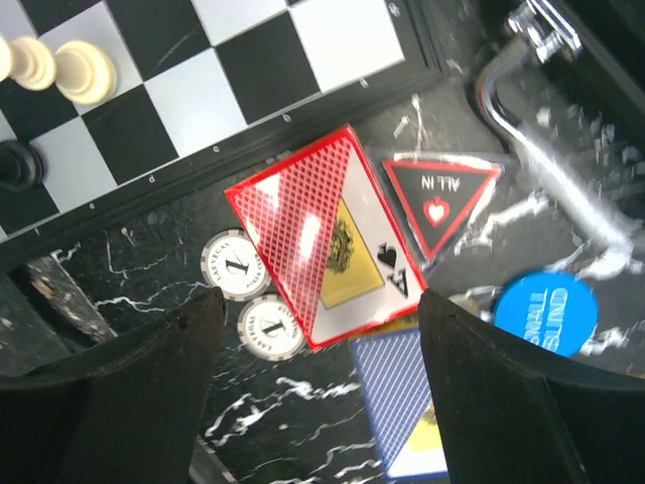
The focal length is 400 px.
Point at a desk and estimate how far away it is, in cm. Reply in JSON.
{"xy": [303, 435], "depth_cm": 24.0}
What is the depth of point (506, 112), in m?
0.175
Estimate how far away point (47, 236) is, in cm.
20.1
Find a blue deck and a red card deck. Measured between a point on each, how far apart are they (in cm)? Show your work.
Blue deck: at (413, 404), depth ≈ 20.3 cm
Red card deck: at (323, 237), depth ≈ 18.3 cm
Gap in the image plane ≈ 9.8 cm
Depth gap = 20.3 - 18.3 = 2.0 cm
Distance = √(gap in the image plane² + depth gap²) = √(9.8² + 2.0²) = 10.0 cm
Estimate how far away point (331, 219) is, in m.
0.181
